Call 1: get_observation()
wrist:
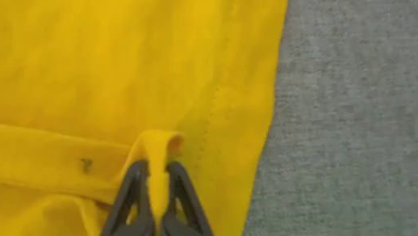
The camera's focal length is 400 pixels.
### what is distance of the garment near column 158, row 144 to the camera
Approx. 9.5 cm.

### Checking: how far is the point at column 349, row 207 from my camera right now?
Approx. 11.4 cm.

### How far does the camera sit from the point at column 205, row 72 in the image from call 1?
Approx. 10.6 cm.

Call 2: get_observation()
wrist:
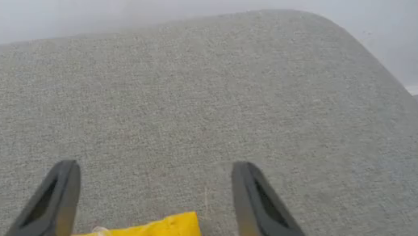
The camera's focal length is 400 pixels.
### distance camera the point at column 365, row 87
Approx. 37.2 cm.

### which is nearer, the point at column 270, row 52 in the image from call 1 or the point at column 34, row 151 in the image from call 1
The point at column 34, row 151 in the image from call 1.

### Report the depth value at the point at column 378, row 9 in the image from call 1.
Approx. 13.0 cm.

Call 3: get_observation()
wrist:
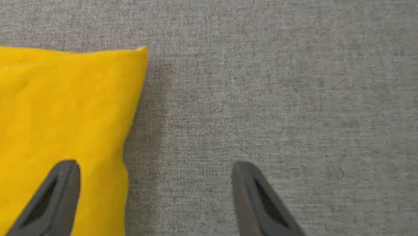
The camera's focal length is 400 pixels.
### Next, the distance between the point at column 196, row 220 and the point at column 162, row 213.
Approx. 1.4 cm.

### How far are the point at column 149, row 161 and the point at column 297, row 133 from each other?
Approx. 6.2 cm.

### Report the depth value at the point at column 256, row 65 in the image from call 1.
Approx. 11.4 cm.

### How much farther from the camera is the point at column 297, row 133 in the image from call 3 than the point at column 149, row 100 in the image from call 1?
6.6 cm.

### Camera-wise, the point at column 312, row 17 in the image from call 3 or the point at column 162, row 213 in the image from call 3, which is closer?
The point at column 162, row 213 in the image from call 3.

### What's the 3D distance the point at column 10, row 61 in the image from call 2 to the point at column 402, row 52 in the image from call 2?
Approx. 62.7 cm.

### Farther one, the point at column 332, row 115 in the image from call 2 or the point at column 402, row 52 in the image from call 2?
The point at column 402, row 52 in the image from call 2.

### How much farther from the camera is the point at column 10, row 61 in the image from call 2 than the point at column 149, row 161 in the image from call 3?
19.8 cm.

